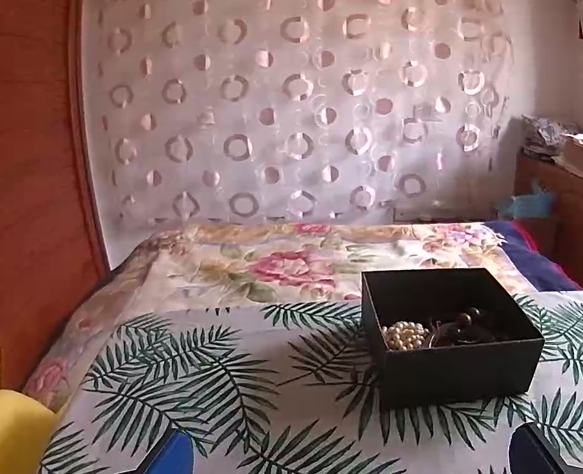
**Question:** What is the direct line distance between the black open box located at <451, 353> and the floral quilt located at <288, 263>? Answer in feet.
**Answer:** 3.3 ft

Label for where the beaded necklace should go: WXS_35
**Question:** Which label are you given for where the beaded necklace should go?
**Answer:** The beaded necklace should go to WXS_35.

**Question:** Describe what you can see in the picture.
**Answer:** An open black box holding beaded items sits on a leaf-patterned cloth, with a floral-covered bed and a curtain with a ring pattern behind it.

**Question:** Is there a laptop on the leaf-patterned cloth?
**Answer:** No, there is no laptop on the cloth.

**Question:** depth of the black open box located at <451, 353>
Answer in feet.
**Answer:** 0.8 ft

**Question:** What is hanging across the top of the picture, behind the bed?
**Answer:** It is a pale curtain patterned with rings and dots.

